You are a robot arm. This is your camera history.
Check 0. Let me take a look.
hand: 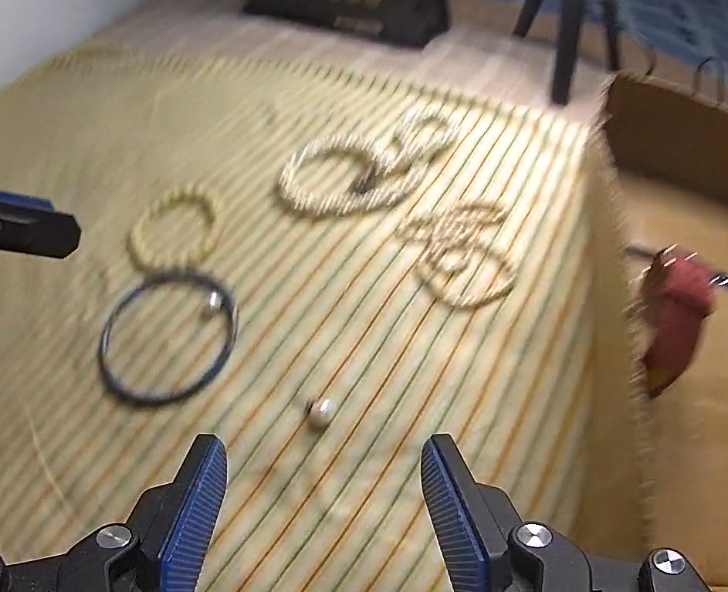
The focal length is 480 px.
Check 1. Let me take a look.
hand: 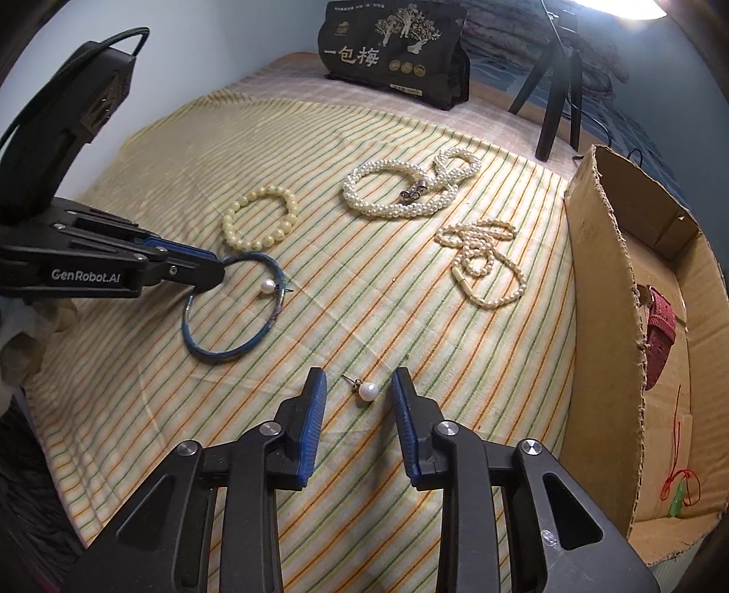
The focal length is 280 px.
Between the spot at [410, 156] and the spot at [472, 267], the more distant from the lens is the spot at [410, 156].
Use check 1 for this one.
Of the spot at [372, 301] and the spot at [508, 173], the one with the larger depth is the spot at [508, 173].
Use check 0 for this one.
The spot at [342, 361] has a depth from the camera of 195 mm.
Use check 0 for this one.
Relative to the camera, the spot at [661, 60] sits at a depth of 402 mm.
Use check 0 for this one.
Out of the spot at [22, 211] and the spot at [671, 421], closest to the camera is the spot at [22, 211].
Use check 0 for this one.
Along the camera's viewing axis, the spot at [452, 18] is 427 mm out.
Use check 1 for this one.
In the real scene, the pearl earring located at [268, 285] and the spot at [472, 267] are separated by 115 mm, point to point.
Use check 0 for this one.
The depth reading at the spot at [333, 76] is 338 mm.
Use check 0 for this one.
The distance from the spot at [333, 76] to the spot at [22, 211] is 260 mm.
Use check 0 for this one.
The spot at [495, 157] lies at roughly 273 mm from the camera.
